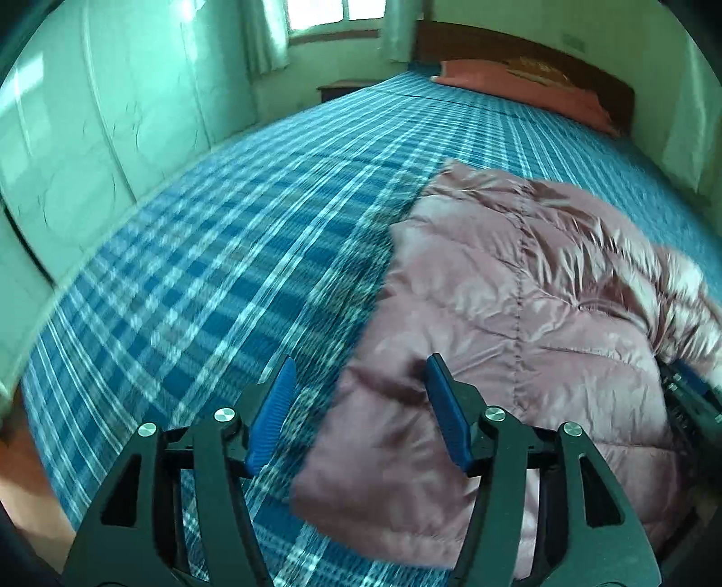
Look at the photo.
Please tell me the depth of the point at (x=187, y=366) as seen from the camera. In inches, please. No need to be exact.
Roughly 6 in
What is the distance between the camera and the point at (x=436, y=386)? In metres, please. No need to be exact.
Roughly 0.10 m
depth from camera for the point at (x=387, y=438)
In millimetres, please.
Roughly 107 mm
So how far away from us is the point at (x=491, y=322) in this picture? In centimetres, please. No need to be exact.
Roughly 14 cm
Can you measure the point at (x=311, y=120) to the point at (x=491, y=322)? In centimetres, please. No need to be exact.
Roughly 53 cm
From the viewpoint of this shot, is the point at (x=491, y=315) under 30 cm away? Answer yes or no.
Yes
